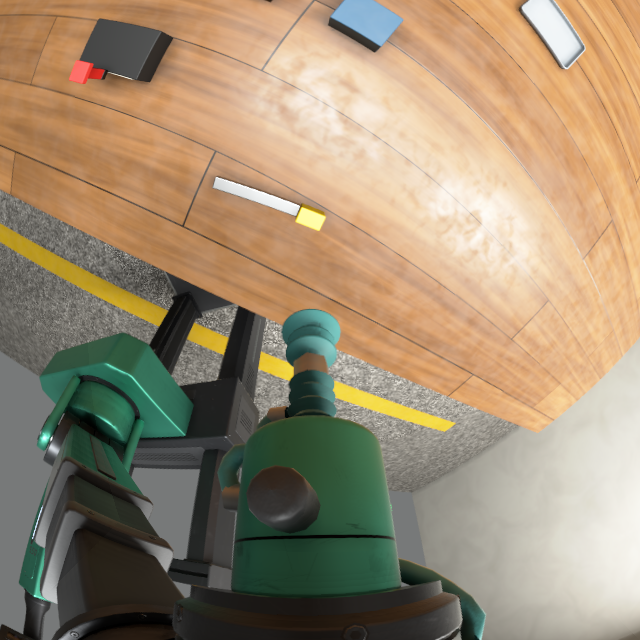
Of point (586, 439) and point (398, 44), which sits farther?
point (586, 439)

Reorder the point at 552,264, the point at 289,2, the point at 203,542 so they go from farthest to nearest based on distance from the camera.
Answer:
1. the point at 552,264
2. the point at 203,542
3. the point at 289,2

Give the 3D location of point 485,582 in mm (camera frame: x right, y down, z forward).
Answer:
(1773, 2812, 1912)

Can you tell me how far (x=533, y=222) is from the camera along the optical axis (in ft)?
1.493

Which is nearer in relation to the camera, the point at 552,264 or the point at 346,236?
the point at 346,236

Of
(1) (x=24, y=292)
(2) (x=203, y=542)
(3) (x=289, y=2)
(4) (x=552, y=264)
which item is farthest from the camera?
(1) (x=24, y=292)

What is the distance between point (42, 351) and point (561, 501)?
4898mm

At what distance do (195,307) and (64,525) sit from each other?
1.225 m

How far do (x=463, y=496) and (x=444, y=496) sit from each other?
11.64 inches

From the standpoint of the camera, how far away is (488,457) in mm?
2813

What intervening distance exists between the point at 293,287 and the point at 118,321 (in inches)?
63.53

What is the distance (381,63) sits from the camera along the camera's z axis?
11.99 inches

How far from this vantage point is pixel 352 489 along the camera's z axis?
0.056 metres

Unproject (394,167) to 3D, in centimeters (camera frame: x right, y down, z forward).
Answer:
(11.5, -23.5, 40.5)

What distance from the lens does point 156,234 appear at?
44.7 centimetres

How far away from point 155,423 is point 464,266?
0.701 meters

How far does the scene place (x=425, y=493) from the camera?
3.328m

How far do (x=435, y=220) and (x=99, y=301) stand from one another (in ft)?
6.113

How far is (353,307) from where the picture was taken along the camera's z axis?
56.1 centimetres

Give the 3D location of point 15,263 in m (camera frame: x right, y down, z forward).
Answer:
(-2.089, -0.388, 1.228)

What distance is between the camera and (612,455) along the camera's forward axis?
1.538 metres

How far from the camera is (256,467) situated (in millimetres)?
62

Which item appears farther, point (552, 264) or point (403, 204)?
point (552, 264)
